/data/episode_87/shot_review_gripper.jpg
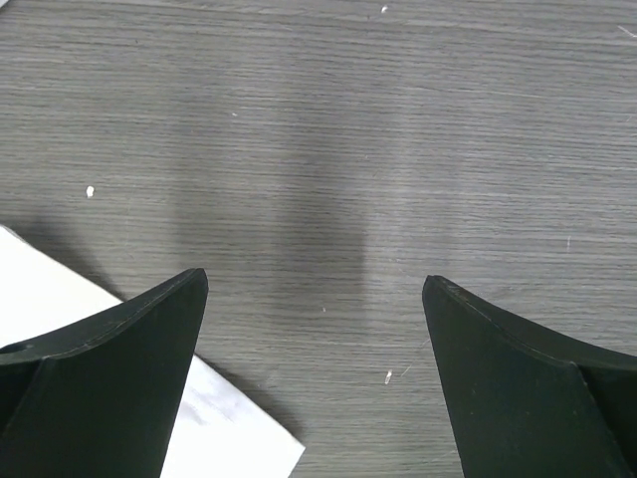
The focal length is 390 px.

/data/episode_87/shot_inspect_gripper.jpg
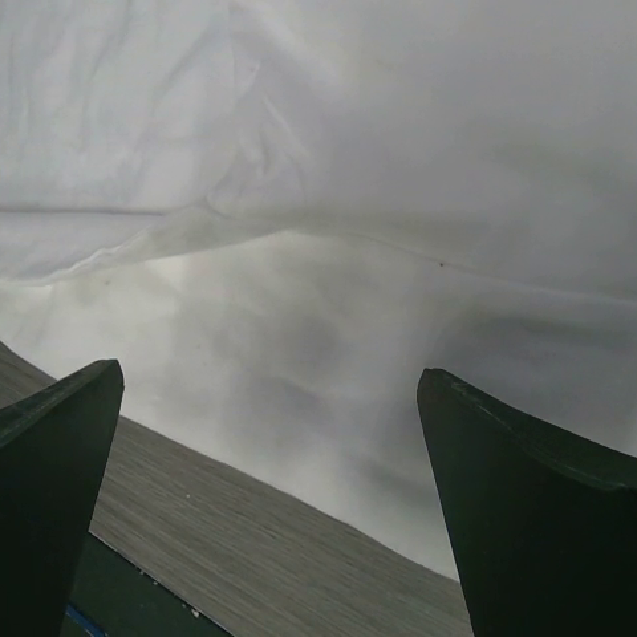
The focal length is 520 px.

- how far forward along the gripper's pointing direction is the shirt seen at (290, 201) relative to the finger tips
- about 0.057 meters
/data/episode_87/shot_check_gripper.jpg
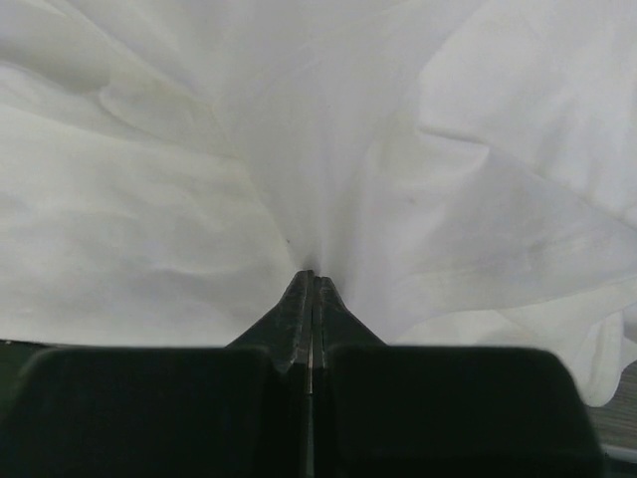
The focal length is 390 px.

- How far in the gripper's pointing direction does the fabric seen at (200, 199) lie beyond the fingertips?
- about 0.034 meters
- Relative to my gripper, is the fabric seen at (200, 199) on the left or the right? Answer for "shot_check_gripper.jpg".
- left
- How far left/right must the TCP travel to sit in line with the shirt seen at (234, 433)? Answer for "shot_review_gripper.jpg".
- 0.042 meters left
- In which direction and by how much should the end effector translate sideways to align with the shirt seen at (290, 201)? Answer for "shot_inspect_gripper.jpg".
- 0.007 meters right
